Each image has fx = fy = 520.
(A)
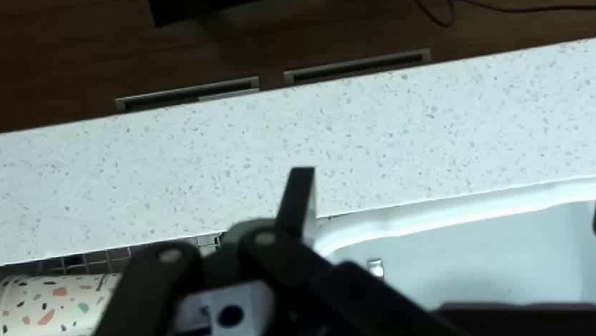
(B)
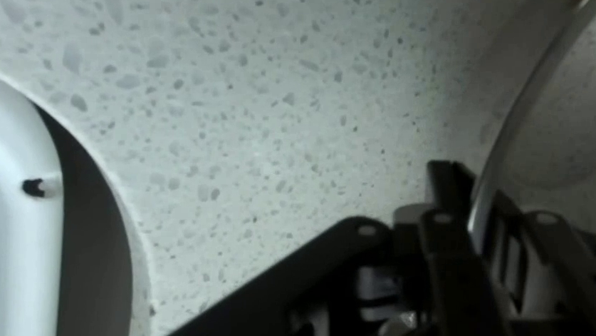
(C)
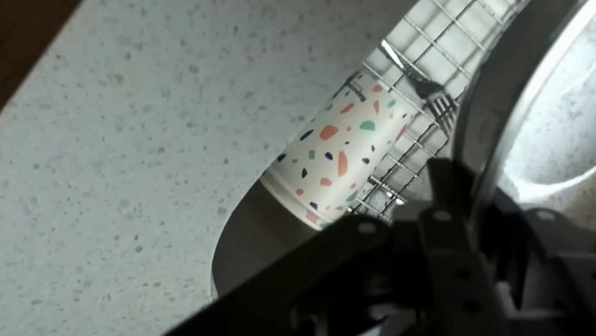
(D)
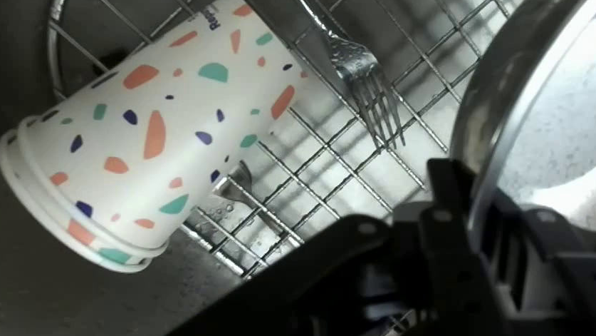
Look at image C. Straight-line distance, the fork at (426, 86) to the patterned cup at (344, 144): 116 millimetres.
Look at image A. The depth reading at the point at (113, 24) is 1402 millimetres.
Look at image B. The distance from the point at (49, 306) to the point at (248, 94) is 96 millimetres.
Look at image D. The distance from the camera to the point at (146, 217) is 232 millimetres.
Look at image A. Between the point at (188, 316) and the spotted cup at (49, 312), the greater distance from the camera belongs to the spotted cup at (49, 312).
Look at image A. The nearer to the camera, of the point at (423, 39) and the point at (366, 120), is the point at (366, 120).
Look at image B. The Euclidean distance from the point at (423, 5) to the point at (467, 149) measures 67 millimetres.
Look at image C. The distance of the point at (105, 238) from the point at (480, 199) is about 181 millimetres.
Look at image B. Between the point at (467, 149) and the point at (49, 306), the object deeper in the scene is the point at (49, 306).
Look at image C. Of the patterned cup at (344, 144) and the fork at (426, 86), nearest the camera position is the patterned cup.
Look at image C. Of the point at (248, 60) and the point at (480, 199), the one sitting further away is the point at (248, 60).
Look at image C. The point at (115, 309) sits 276 millimetres from the camera.
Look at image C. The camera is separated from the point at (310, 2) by 203 millimetres.
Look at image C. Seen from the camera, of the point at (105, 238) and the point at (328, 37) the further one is the point at (105, 238).
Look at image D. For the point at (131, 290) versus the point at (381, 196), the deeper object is the point at (381, 196).
